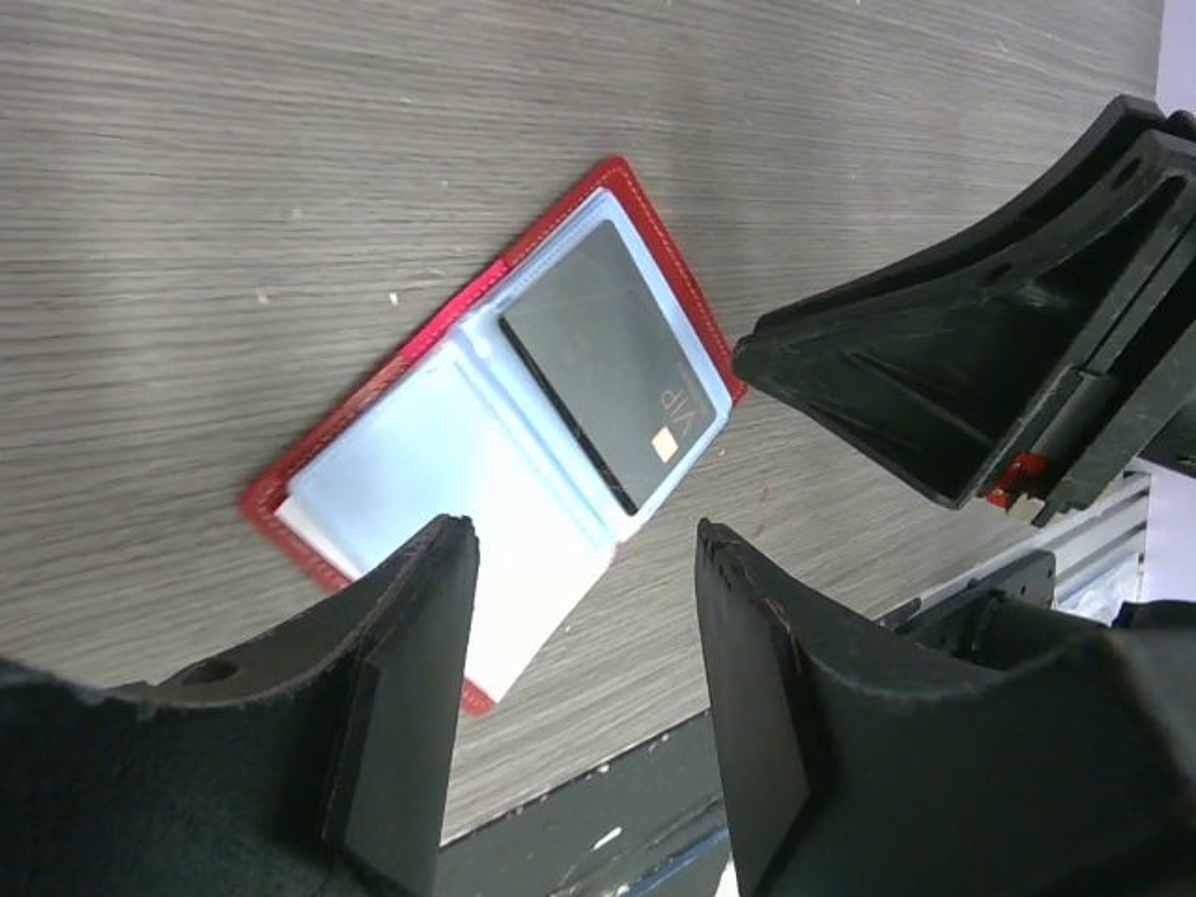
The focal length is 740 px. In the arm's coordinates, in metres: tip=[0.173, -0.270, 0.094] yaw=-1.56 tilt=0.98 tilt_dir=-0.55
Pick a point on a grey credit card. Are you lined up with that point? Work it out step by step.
Grey credit card: at (587, 327)
Spot straight below the gripper: (422, 496)
Offset right in the image ~ 0.056 m
Offset up in the image ~ 0.048 m
Image right, in the arm's axes = (cos(yaw), sin(yaw)) = (cos(-1.56), sin(-1.56)) = (0.011, -1.000)
Image up, in the arm's axes = (-sin(yaw), cos(yaw)) = (1.000, 0.011)
Move = offset right * image right + offset up * image up = 0.056 * (0.011, -1.000) + 0.048 * (1.000, 0.011) = (0.049, -0.055) m
Goal = tip + move = (0.173, -0.270) + (0.049, -0.055) = (0.222, -0.325) m
Length of the move = sqrt(0.049**2 + (-0.055)**2) = 0.074 m
Lined up (within 0.02 m)? 0.074 >= 0.02, so no
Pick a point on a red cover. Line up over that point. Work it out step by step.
Red cover: at (264, 496)
Spot straight below the gripper: (422, 496)
Offset right in the image ~ -0.040 m
Offset up in the image ~ 0.003 m
Image right, in the arm's axes = (cos(yaw), sin(yaw)) = (cos(-1.56), sin(-1.56)) = (0.011, -1.000)
Image up, in the arm's axes = (-sin(yaw), cos(yaw)) = (1.000, 0.011)
Move = offset right * image right + offset up * image up = -0.040 * (0.011, -1.000) + 0.003 * (1.000, 0.011) = (0.003, 0.040) m
Goal = tip + move = (0.173, -0.270) + (0.003, 0.040) = (0.176, -0.230) m
Length of the move = sqrt(0.003**2 + 0.040**2) = 0.040 m
Lined up before moving (within 0.02 m)? 0.040 >= 0.02, so no
